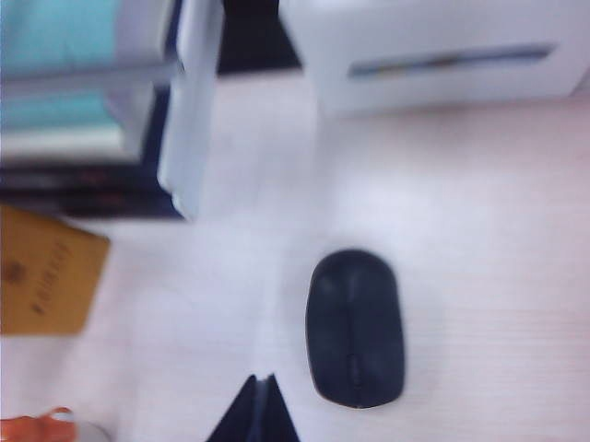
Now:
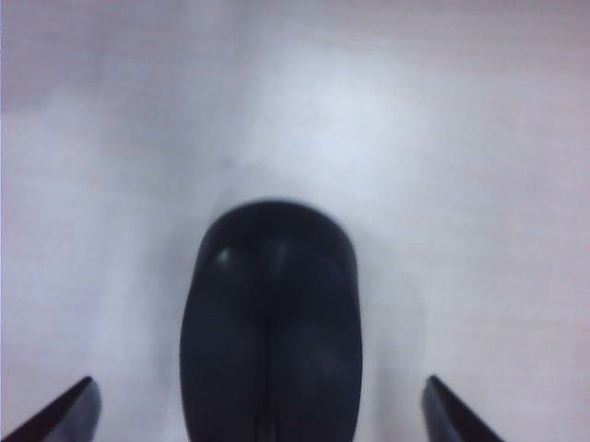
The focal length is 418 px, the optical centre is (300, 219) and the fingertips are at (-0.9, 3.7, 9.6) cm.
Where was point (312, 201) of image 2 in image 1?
[370, 247]
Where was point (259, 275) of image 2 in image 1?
[343, 286]
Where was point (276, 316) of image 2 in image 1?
[354, 306]
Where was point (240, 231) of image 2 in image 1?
[332, 264]
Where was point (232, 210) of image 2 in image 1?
[327, 257]
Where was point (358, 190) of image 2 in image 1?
[395, 239]
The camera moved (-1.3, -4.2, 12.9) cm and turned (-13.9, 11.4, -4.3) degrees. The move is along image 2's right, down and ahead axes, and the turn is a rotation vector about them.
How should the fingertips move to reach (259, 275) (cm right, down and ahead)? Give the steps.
Same point in image 1: (343, 286)
Lens distortion: small
Without the rotation = (343, 286) rotated by (13.9, -11.4, 4.3) degrees = (258, 184)
Disparity in y = 184 - 275 = -91 px
Pixels from centre = 184 - 219 = -35 px
Depth = (focal length * move down - pixels from centre * move ahead) / disparity = (418 * (-4.2) - (-35) * 12.9) / (-91) = (-1755.6 - (-451.5)) / (-91) = -1304.1 / (-91) = 14.3 cm
Right of the camera = (x - centre x) * depth / focal length = (259 - 300) * 14.3 / 418 = -1.4 cm
Down from the camera = (y - centre y) * depth / focal length = (275 - 219) * 14.3 / 418 = 1.9 cm
Offset = (right, down, depth) - fingertips = (-1.4, 1.9, 14.3) - (-0.9, 3.7, 9.6) = (-0.5, -1.8, 4.7) cm
Would closing now pinch that exact spot? no
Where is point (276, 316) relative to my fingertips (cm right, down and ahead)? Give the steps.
Same point in image 1: (354, 306)
Lens distortion: small
Without the rotation = (354, 306) rotated by (13.9, -11.4, 4.3) degrees = (267, 204)
Disparity in y = 204 - 316 = -112 px
Pixels from centre = 204 - 219 = -15 px
Depth = (focal length * move down - pixels from centre * move ahead) / disparity = (418 * (-4.2) - (-15) * 12.9) / (-112) = (-1755.6 - (-193.5)) / (-112) = -1562.1 / (-112) = 13.9 cm
Right of the camera = (x - centre x) * depth / focal length = (276 - 300) * 13.9 / 418 = -0.8 cm
Down from the camera = (y - centre y) * depth / focal length = (316 - 219) * 13.9 / 418 = 3.2 cm
Offset = (right, down, depth) - fingertips = (-0.8, 3.2, 13.9) - (-0.9, 3.7, 9.6) = (0.1, -0.5, 4.3) cm
Would closing now pinch that exact spot? no
